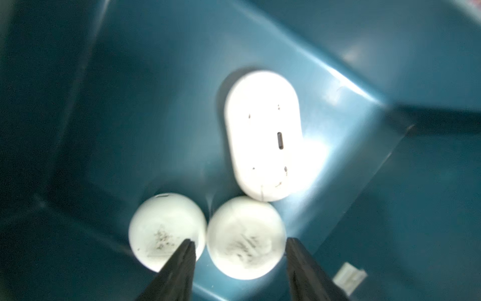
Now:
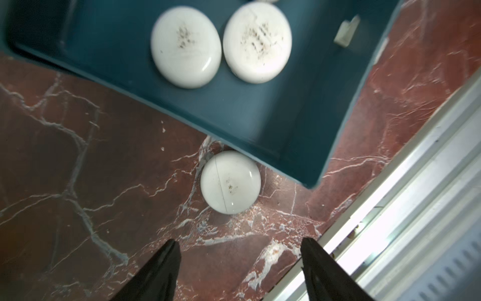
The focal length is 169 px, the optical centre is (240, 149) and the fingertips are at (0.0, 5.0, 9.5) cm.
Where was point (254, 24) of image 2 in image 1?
[242, 237]
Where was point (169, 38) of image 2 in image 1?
[146, 239]
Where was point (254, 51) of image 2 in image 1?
[241, 262]
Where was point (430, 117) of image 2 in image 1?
out of view
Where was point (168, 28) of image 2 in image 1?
[146, 229]
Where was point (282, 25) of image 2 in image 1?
[275, 235]
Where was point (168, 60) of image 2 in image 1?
[146, 257]
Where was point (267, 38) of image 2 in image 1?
[257, 250]
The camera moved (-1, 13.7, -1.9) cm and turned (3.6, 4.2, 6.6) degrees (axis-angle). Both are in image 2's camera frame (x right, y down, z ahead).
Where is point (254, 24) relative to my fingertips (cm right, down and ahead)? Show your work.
Match in image 1: (242, 237)
Lens distortion: small
Corrected for the turn = (242, 237) rotated by (-3.6, -4.2, -6.6) degrees = (241, 251)
Disparity in y = 251 - 24 = 227 px
Pixels from centre = 251 - 149 = 102 px
Depth = (focal length * move down - pixels from centre * move ahead) / disparity = (169 * 13.7 - 102 * (-1.9)) / 227 = (2315.3 - (-193.8)) / 227 = 2509.1 / 227 = 11.1 cm
Right of the camera ~ 1.0 cm
Down from the camera ~ -7.7 cm
Offset = (right, down, depth) - fingertips = (1.0, -7.7, 11.1) - (0.0, 5.0, 9.5) = (1.0, -12.7, 1.6) cm
Between the fingers? no
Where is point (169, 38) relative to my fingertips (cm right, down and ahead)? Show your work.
Match in image 1: (146, 239)
Lens distortion: small
Corrected for the turn = (146, 239) rotated by (-3.6, -4.2, -6.6) degrees = (138, 270)
Disparity in y = 270 - 38 = 232 px
Pixels from centre = 270 - 149 = 121 px
Depth = (focal length * move down - pixels from centre * move ahead) / disparity = (169 * 13.7 - 121 * (-1.9)) / 232 = (2315.3 - (-229.9)) / 232 = 2545.2 / 232 = 11.0 cm
Right of the camera ~ -4.6 cm
Down from the camera ~ -6.8 cm
Offset = (right, down, depth) - fingertips = (-4.6, -6.8, 11.0) - (0.0, 5.0, 9.5) = (-4.6, -11.8, 1.5) cm
Between the fingers? no
